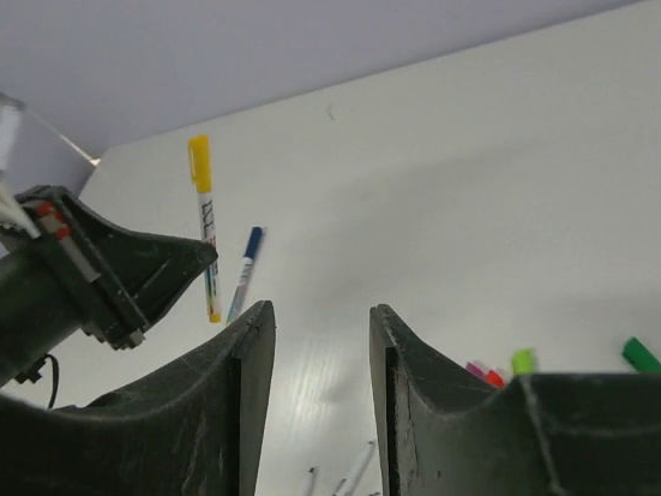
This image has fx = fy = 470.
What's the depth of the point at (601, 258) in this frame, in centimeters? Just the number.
35.9
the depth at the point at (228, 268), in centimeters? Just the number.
54.3
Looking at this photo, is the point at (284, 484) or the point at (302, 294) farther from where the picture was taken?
point at (302, 294)
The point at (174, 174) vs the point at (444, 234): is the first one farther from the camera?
yes
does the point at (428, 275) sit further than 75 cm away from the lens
no
